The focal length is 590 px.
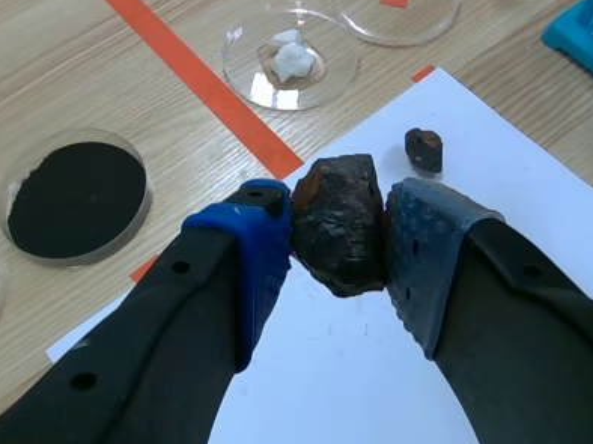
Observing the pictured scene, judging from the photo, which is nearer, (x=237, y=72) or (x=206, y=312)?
(x=206, y=312)

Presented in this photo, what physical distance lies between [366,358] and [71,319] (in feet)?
0.520

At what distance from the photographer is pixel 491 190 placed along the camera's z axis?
13.82 inches

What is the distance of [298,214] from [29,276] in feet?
0.792

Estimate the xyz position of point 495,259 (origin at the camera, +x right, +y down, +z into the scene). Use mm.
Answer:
(34, 6, 102)

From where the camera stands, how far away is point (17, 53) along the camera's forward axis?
0.410 m

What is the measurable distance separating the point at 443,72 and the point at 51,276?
0.905 ft

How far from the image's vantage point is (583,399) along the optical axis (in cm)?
8.1

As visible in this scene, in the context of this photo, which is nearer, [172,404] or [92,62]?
[172,404]

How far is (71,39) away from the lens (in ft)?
1.359

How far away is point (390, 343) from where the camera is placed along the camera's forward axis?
30.9 cm

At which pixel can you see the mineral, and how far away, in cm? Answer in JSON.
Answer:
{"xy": [339, 217], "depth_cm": 14.0}

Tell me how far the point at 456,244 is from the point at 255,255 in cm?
3.9

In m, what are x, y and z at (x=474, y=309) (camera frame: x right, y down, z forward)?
(0.033, 0.016, 0.109)

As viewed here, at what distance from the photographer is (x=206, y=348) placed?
0.104m

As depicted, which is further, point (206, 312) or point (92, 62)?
point (92, 62)

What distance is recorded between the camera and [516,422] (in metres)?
0.099

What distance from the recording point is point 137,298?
9.3 centimetres
